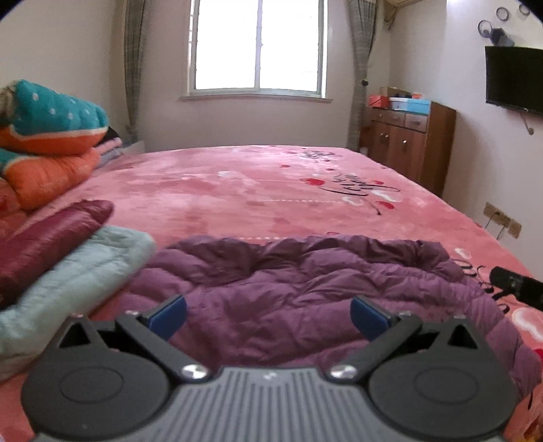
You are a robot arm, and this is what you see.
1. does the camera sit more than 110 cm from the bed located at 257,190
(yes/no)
No
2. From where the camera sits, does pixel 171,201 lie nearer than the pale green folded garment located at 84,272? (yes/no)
No
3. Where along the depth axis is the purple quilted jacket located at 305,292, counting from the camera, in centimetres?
25.2 cm
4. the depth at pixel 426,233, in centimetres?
51.3 cm
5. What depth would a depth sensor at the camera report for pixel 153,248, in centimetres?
42.1 cm
